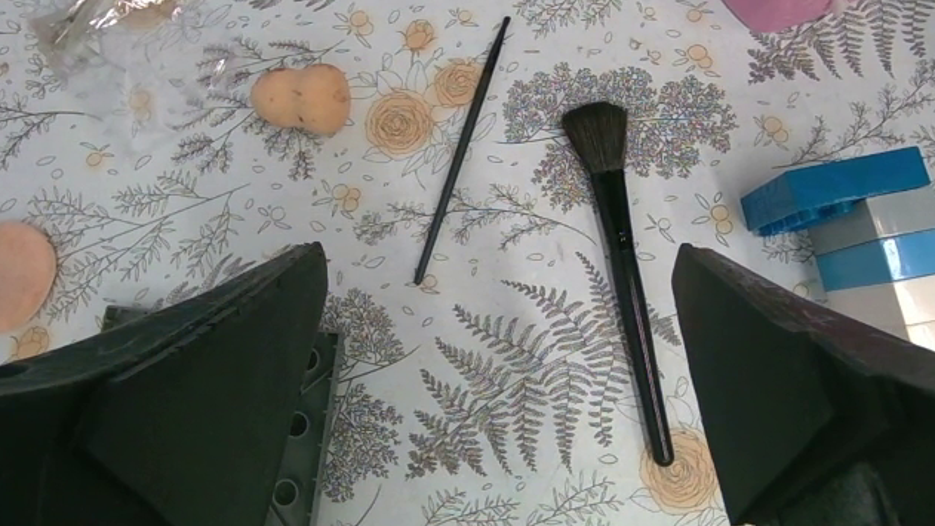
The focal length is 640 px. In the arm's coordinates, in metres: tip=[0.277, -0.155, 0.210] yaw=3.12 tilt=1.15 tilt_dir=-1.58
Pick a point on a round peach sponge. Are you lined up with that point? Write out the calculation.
Round peach sponge: at (0, 274)
Spot straight below the gripper: (505, 318)
Offset right in the picture ≈ -0.279 m
Offset up in the picture ≈ 0.022 m
Picture right, in the arm's axes = (cos(yaw), sin(yaw)) = (cos(3.12), sin(3.12)) = (-1.000, 0.022)
Picture up, in the arm's axes = (-sin(yaw), cos(yaw)) = (-0.022, -1.000)
Move = offset right × picture right + offset up × picture up = -0.279 × (-1.000, 0.022) + 0.022 × (-0.022, -1.000) = (0.279, -0.028) m
Goal = tip + move = (0.277, -0.155) + (0.279, -0.028) = (0.556, -0.183) m
Length of the move = √(0.279² + (-0.028)²) = 0.280 m
Lined up (within 0.02 m)? 0.280 ≥ 0.02, so no
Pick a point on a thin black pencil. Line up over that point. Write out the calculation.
Thin black pencil: at (494, 55)
Spot straight below the gripper: (505, 318)
Offset right in the picture ≈ -0.007 m
Offset up in the picture ≈ 0.150 m
Picture right, in the arm's axes = (cos(yaw), sin(yaw)) = (cos(3.12), sin(3.12)) = (-1.000, 0.022)
Picture up, in the arm's axes = (-sin(yaw), cos(yaw)) = (-0.022, -1.000)
Move = offset right × picture right + offset up × picture up = -0.007 × (-1.000, 0.022) + 0.150 × (-0.022, -1.000) = (0.004, -0.150) m
Goal = tip + move = (0.277, -0.155) + (0.004, -0.150) = (0.281, -0.305) m
Length of the move = √(0.004² + (-0.150)²) = 0.150 m
Lined up before moving (within 0.02 m)? 0.150 ≥ 0.02, so no
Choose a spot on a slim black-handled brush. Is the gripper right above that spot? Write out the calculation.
Slim black-handled brush: at (594, 123)
Spot straight below the gripper: (505, 318)
Offset right in the picture ≈ 0.049 m
Offset up in the picture ≈ 0.103 m
Picture right, in the arm's axes = (cos(yaw), sin(yaw)) = (cos(3.12), sin(3.12)) = (-1.000, 0.022)
Picture up, in the arm's axes = (-sin(yaw), cos(yaw)) = (-0.022, -1.000)
Move = offset right × picture right + offset up × picture up = 0.049 × (-1.000, 0.022) + 0.103 × (-0.022, -1.000) = (-0.051, -0.102) m
Goal = tip + move = (0.277, -0.155) + (-0.051, -0.102) = (0.226, -0.257) m
Length of the move = √((-0.051)² + (-0.102)²) = 0.114 m
Lined up (within 0.02 m)? 0.114 ≥ 0.02, so no
